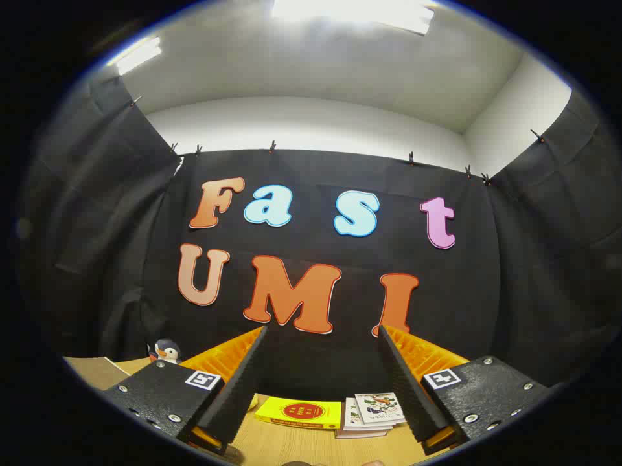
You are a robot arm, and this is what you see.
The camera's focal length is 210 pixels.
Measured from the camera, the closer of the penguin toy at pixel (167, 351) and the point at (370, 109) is the penguin toy at pixel (167, 351).
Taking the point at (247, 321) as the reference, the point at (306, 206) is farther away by 20 centimeters.
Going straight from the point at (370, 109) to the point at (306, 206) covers 212 centimeters.
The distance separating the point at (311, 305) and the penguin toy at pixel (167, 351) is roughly 61 centimeters.
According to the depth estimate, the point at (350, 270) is 83 centimeters from the camera.
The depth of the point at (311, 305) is 79 centimeters.
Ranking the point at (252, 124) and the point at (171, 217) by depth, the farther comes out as the point at (252, 124).
